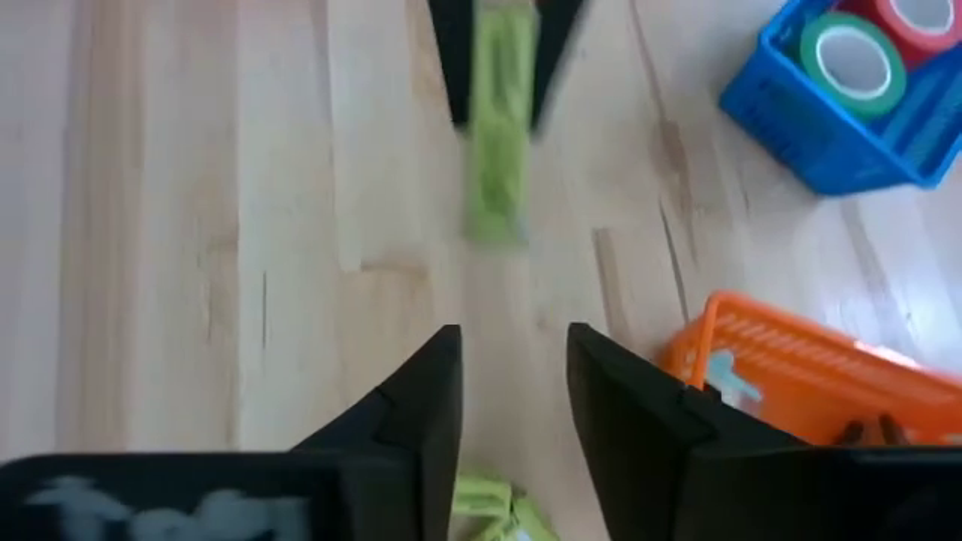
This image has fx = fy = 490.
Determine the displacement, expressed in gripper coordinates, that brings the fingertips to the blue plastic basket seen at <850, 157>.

18.5 centimeters to the right / 2.1 centimeters up / 16.6 centimeters forward

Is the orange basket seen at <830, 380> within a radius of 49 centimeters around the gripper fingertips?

yes

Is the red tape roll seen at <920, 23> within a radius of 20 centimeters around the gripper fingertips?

no

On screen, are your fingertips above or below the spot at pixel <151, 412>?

above

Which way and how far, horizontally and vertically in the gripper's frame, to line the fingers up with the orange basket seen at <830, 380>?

16.3 centimeters to the right / 8.0 centimeters down

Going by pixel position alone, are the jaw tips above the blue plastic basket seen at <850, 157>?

no

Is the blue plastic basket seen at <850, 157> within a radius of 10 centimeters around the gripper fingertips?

no

